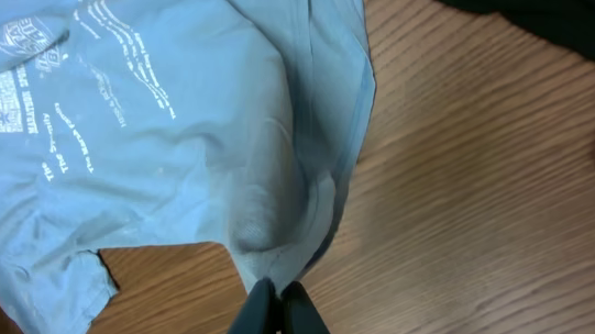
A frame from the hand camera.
### What's the camera depth reading for the point at (467,117)?
29.8 centimetres

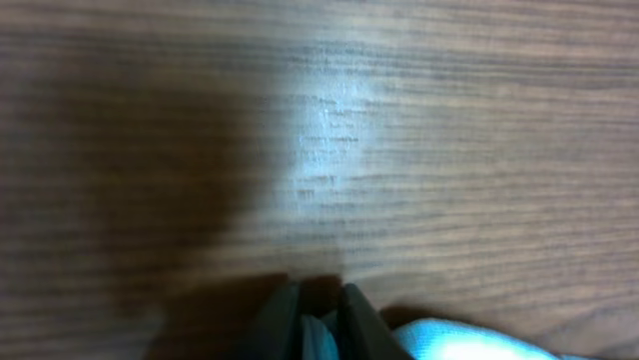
### What's the camera depth reading for the point at (454,78)?
10.0 centimetres

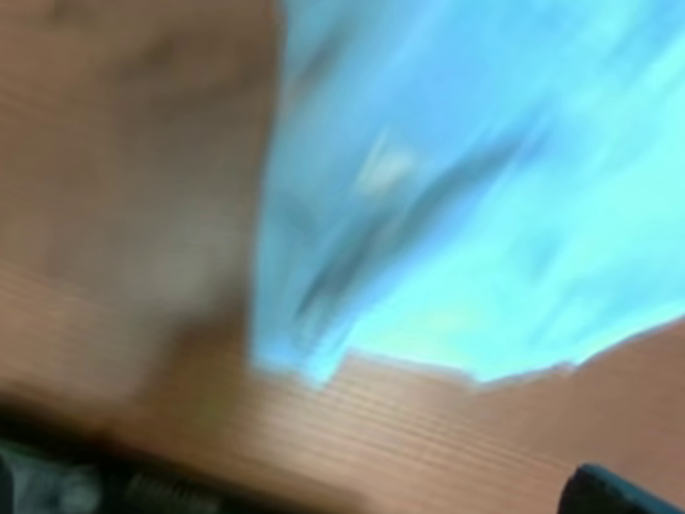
### What's the camera depth reading for the point at (401,283)?
24.1 centimetres

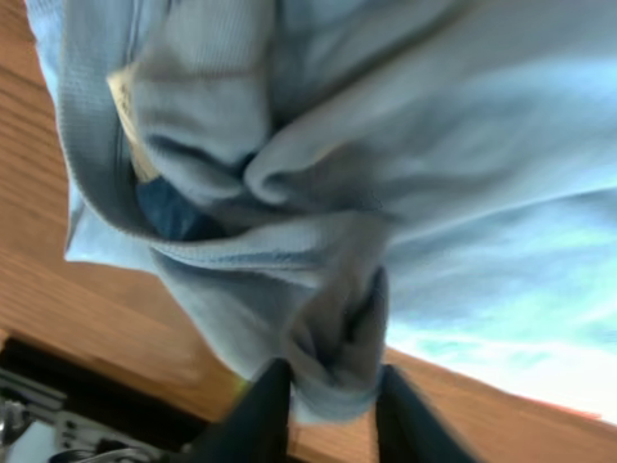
### What's the camera depth reading for the point at (555,416)?
20.2 centimetres

